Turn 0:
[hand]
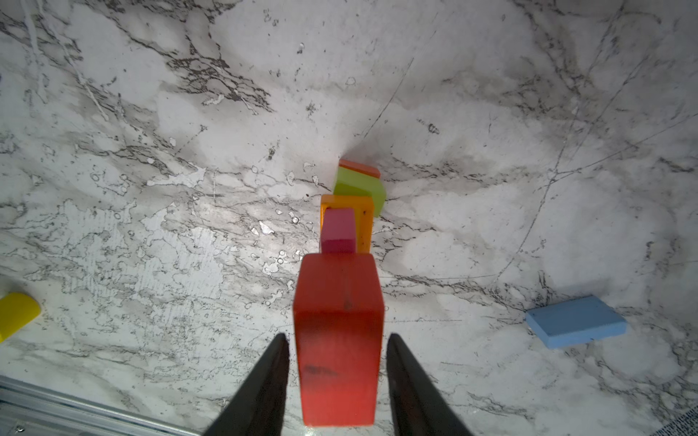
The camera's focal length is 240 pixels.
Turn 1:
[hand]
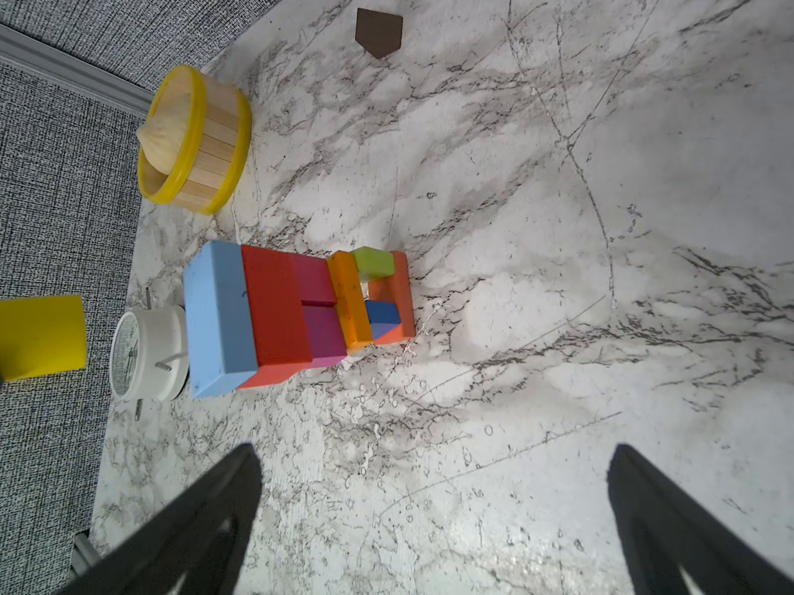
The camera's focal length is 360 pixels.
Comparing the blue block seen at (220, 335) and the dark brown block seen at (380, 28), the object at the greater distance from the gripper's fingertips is the dark brown block.
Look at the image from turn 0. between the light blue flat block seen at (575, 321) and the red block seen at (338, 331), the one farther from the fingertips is the light blue flat block.
